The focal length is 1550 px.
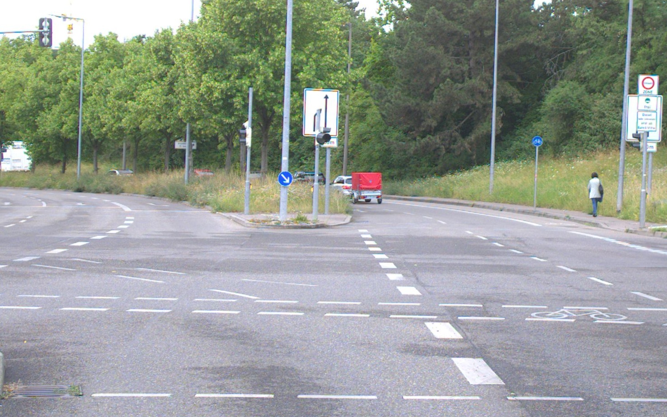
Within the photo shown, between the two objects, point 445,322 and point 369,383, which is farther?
point 445,322

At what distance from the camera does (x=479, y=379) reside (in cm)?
1136

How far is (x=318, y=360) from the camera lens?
12361 millimetres

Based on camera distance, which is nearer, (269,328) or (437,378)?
(437,378)

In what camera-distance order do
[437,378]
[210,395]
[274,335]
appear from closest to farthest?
[210,395] < [437,378] < [274,335]

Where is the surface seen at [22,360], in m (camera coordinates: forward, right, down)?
(11.88, -2.37, 1.15)

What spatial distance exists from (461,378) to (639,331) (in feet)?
13.7

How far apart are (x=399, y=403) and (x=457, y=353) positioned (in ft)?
9.13

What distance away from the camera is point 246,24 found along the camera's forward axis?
206 feet

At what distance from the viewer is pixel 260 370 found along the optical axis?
11652 millimetres

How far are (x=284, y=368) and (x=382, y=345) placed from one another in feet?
5.83

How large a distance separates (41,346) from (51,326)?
1.70 metres

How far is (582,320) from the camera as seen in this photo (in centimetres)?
1627

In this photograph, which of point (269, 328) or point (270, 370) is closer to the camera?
point (270, 370)

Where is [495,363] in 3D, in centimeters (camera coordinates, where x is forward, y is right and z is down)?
(1225, 127, 121)

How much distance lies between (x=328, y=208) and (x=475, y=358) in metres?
33.7

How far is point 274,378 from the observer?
11.2 metres

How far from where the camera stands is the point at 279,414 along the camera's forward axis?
9.58 metres

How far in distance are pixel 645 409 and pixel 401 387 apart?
1831 mm

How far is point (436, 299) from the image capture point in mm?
18531

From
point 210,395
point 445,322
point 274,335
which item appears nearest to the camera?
point 210,395

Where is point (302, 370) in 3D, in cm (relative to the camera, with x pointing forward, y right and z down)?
(1170, -23, 121)

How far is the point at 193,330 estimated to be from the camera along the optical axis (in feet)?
47.6
